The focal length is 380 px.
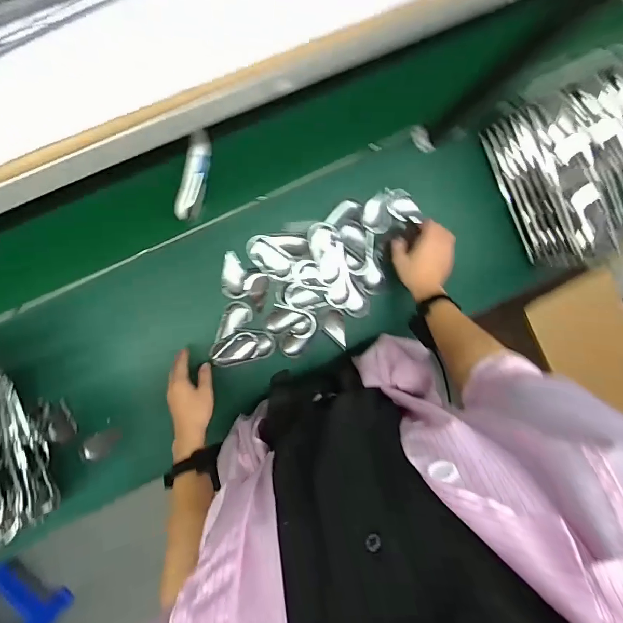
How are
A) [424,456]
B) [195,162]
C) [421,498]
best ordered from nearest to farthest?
[421,498], [424,456], [195,162]

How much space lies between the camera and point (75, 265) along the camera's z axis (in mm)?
746

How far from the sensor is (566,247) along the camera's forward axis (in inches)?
29.32

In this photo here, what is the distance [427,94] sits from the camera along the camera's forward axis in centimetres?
63.6

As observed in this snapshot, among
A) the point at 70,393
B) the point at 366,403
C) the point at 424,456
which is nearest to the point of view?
the point at 424,456

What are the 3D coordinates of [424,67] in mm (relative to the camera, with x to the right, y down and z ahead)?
(182, -391, 609)

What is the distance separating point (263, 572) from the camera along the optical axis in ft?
0.81

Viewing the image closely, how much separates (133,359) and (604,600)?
2.642 ft

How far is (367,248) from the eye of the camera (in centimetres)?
77.2

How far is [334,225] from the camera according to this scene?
73.8 cm

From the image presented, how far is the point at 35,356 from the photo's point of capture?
2.332 ft

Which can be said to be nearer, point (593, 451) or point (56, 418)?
point (593, 451)

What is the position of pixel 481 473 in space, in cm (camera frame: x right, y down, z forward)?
(11.4, 10.9, 25.6)

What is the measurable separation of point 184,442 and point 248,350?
207 millimetres

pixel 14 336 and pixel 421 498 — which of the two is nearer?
pixel 421 498

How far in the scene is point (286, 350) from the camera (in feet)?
2.45

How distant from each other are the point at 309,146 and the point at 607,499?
2.424 ft

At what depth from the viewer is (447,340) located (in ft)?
1.93

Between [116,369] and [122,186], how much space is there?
37.0 centimetres

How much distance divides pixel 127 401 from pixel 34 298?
26.4 cm

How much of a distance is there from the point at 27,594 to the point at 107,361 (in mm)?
1099

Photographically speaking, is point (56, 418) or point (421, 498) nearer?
point (421, 498)

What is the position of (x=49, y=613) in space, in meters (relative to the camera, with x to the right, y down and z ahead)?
(-0.881, 1.015, 1.274)
